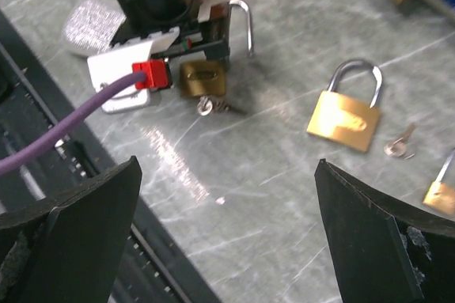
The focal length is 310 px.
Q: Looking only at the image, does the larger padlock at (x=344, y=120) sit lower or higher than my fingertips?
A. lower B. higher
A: B. higher
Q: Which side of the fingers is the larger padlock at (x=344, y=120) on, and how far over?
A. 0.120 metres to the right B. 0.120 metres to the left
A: A. 0.120 metres to the right
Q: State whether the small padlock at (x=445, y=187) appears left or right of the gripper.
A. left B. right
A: B. right
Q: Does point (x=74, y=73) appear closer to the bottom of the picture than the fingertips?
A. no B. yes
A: A. no
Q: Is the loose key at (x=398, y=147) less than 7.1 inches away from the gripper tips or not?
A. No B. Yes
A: A. No
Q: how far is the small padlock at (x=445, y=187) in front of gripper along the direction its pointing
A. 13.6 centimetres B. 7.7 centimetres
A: B. 7.7 centimetres
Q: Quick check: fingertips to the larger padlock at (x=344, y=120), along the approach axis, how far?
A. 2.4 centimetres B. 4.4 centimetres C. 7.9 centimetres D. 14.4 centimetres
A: D. 14.4 centimetres
